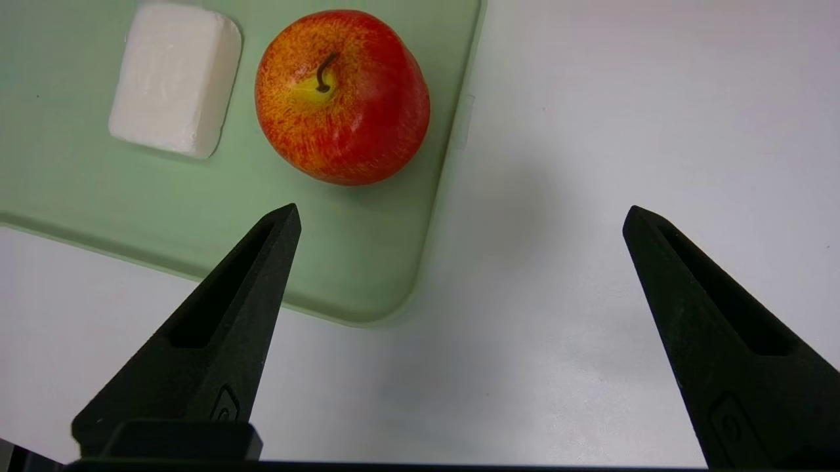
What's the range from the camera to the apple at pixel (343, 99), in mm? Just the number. 177
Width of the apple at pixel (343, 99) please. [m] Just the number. 0.074
